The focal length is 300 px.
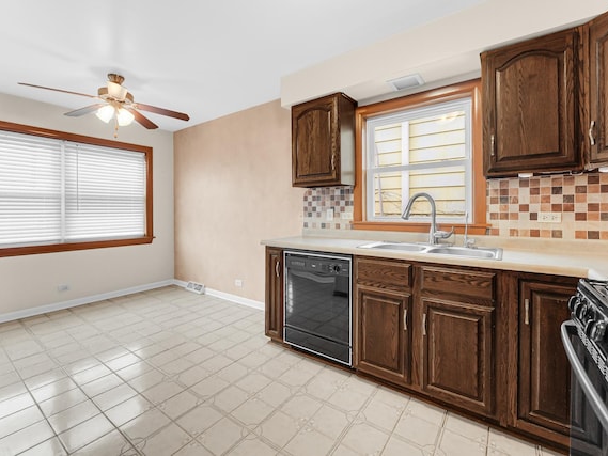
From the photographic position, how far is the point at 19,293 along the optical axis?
3516 mm

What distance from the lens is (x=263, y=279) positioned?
377cm

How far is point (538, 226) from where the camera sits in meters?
2.09

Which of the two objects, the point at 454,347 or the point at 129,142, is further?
the point at 129,142

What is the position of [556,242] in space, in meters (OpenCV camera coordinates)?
(1.69, 0.10, 2.02)

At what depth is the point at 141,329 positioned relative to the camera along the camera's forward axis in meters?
3.18

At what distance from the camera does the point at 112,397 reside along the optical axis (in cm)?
203

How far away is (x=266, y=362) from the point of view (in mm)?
2491

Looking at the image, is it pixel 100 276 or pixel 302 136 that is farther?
pixel 100 276

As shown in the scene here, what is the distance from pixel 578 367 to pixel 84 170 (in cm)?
508

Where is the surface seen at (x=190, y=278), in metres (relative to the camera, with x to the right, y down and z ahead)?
(-1.77, 0.78, 4.75)

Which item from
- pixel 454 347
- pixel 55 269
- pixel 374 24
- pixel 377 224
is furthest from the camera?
pixel 55 269

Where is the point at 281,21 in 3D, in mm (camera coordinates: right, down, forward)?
(-160, -1470, 2166)

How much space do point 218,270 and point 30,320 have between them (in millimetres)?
2106

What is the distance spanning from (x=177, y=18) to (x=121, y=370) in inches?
104

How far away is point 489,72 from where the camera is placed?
1950mm

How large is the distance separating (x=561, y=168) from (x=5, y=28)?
3895 millimetres

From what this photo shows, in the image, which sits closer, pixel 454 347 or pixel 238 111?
pixel 454 347

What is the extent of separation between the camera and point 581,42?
169 centimetres

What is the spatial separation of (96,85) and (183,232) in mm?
2289

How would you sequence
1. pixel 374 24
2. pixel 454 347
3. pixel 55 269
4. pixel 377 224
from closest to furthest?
1. pixel 454 347
2. pixel 374 24
3. pixel 377 224
4. pixel 55 269

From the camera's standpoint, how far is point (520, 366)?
1.60 m

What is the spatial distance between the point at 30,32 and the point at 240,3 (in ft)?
5.50
